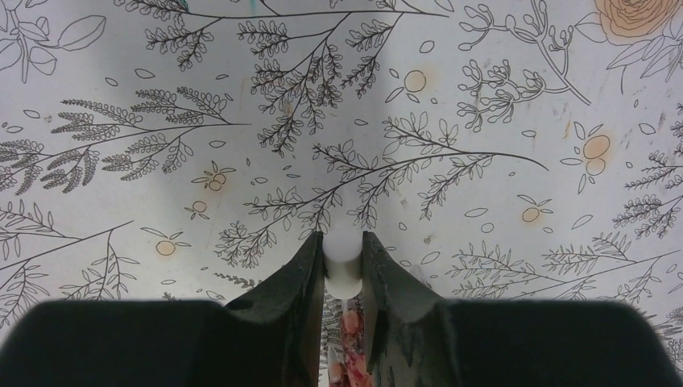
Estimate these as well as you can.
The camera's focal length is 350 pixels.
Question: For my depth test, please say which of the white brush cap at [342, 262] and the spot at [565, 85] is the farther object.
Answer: spot at [565, 85]

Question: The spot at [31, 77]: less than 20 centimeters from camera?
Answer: yep

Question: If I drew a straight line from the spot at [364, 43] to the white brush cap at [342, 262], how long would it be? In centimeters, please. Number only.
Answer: 8.5

